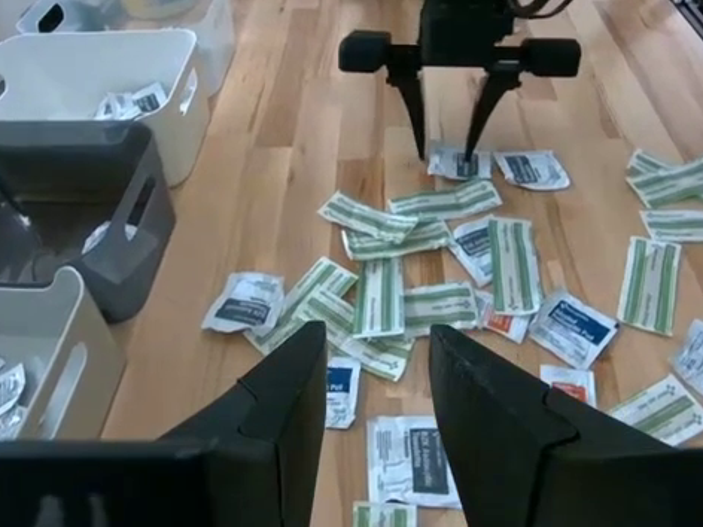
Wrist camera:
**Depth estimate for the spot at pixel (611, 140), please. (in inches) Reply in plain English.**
The estimated depth of the spot at pixel (611, 140) from the camera is 17.6 in.

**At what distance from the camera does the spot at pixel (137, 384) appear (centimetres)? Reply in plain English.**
The spot at pixel (137, 384) has a depth from the camera of 31.4 cm.

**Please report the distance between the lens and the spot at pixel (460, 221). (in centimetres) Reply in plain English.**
From where the picture was taken, the spot at pixel (460, 221) is about 39.3 cm away.

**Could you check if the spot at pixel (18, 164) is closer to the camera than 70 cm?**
Yes

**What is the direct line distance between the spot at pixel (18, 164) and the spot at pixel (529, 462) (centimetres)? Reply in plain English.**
In the real scene, the spot at pixel (18, 164) and the spot at pixel (529, 462) are separated by 46.7 cm, point to point.

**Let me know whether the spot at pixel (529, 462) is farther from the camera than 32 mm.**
Yes

